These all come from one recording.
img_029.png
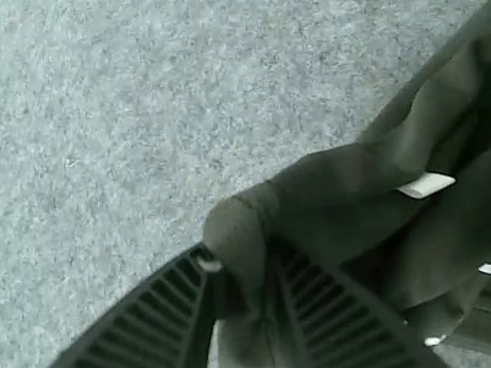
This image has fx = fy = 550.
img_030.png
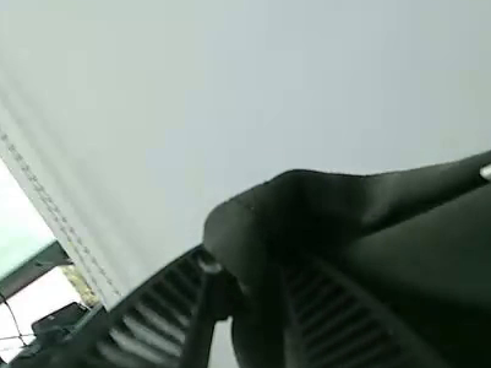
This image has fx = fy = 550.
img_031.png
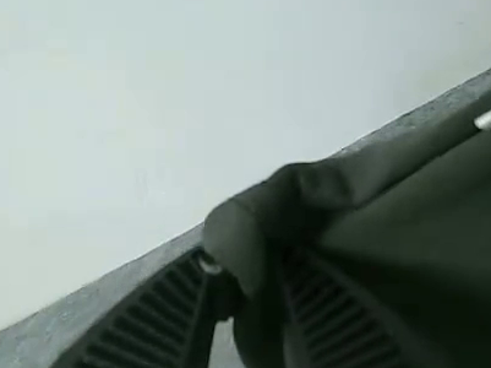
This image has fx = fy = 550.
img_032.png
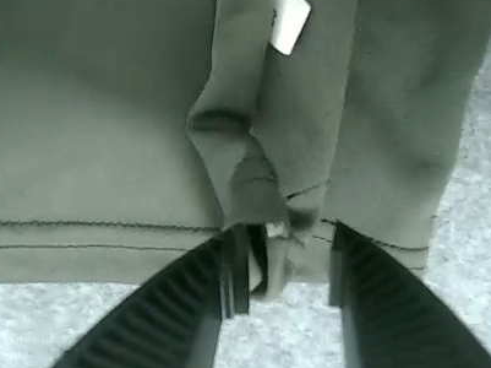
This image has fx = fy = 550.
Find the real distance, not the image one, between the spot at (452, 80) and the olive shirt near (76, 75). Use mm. It comes to 101 mm.
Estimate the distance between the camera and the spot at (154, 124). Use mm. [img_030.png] It's 641 mm away.
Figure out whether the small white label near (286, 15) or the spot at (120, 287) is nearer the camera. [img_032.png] The small white label near (286, 15) is closer to the camera.
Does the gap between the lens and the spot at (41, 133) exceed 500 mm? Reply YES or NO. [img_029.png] NO
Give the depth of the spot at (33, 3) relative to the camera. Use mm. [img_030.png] Approximately 652 mm.
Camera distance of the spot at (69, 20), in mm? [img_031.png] It's about 319 mm away.
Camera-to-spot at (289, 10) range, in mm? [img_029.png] About 258 mm.
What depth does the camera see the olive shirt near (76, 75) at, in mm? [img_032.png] Depth: 148 mm.
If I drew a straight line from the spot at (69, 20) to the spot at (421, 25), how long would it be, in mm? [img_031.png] Best guess: 204 mm.
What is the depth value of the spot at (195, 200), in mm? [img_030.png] Maybe 647 mm.
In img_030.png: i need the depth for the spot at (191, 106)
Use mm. Roughly 623 mm from the viewpoint.
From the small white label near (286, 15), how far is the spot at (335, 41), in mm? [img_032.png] It's about 14 mm.
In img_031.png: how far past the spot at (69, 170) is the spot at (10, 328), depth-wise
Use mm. 86 mm more distance.
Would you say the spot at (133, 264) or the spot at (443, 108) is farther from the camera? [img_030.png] That would be the spot at (133, 264).
